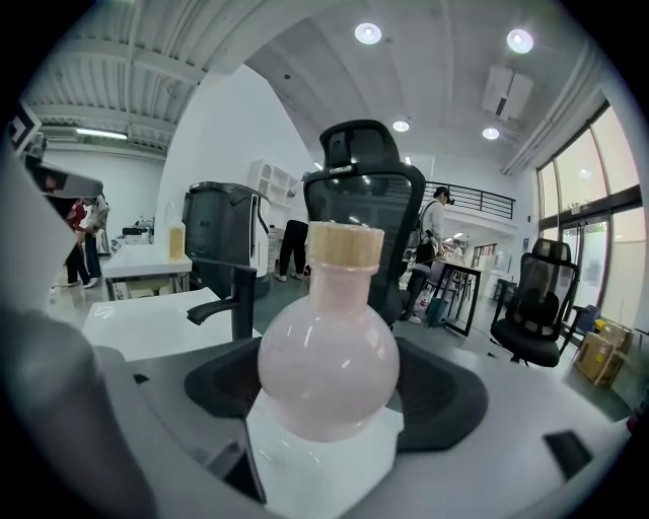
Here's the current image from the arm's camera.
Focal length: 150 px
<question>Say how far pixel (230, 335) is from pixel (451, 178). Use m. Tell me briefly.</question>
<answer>The actual distance between pixel (230, 335) and pixel (451, 178) is close to 6.76 m.</answer>
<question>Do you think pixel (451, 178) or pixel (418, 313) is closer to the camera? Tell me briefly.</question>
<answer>Of pixel (451, 178) and pixel (418, 313), the shallower in depth is pixel (418, 313).</answer>
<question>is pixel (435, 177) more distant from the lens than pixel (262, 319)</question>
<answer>Yes.</answer>
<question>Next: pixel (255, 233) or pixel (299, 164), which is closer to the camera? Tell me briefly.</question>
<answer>For pixel (255, 233) versus pixel (299, 164), closer to the camera is pixel (255, 233).</answer>
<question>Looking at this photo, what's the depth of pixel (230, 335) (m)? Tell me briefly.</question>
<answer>Along the camera's viewing axis, pixel (230, 335) is 0.29 m out.</answer>
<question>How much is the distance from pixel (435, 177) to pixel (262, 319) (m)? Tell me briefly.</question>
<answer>The distance of pixel (435, 177) from pixel (262, 319) is about 6.52 m.</answer>
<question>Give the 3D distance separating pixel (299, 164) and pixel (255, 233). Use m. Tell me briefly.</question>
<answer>Going straight from pixel (299, 164) to pixel (255, 233) covers 2.65 m.</answer>
